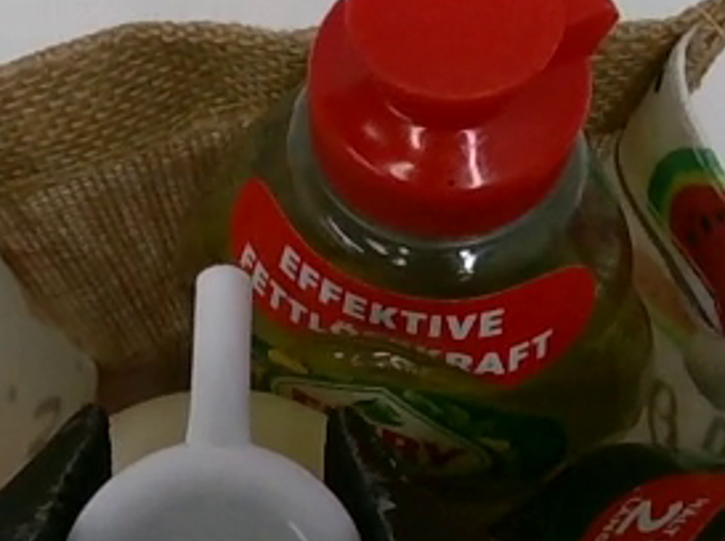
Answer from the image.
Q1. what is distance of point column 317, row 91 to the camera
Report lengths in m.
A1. 0.110

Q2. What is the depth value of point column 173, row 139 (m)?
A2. 0.171

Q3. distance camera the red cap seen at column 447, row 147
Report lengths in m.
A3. 0.105

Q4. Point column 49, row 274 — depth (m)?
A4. 0.202

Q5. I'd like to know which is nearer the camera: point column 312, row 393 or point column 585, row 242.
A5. point column 585, row 242

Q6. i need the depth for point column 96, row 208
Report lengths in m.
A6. 0.187

